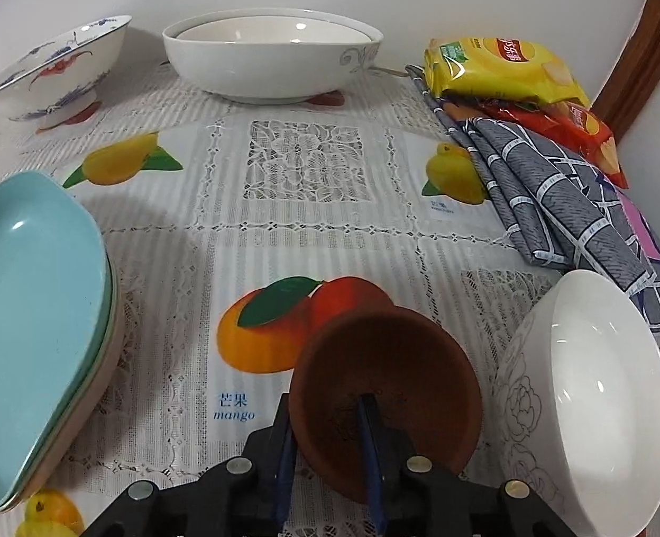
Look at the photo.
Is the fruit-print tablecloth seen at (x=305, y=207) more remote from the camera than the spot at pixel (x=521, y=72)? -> no
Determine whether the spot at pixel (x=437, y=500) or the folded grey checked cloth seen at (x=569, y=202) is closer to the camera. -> That's the spot at pixel (x=437, y=500).
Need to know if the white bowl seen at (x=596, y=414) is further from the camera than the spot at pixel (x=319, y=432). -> yes
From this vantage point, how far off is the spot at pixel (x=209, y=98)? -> About 25.2 centimeters from the camera.
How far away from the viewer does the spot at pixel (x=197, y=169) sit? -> It's roughly 19.0 centimeters from the lens.
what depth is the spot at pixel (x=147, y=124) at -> The spot at pixel (x=147, y=124) sits about 21.9 centimeters away.
